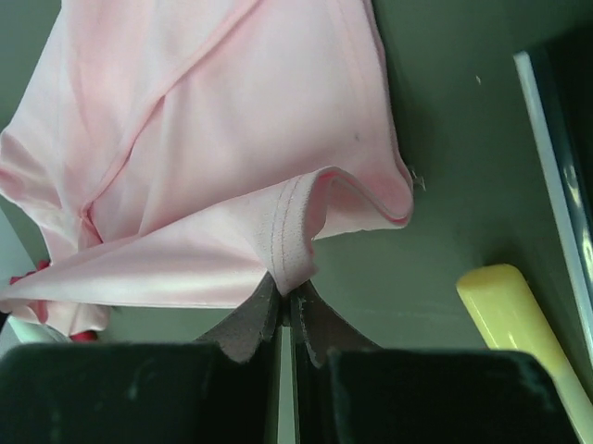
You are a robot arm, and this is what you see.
Give me the depth of the point at (502, 337).

136 mm.

What's the camera's distance to the point at (468, 343)?

167 mm.

So is the point at (49, 261) further from the camera than 300 mm, would you say? Yes or no?

Yes.

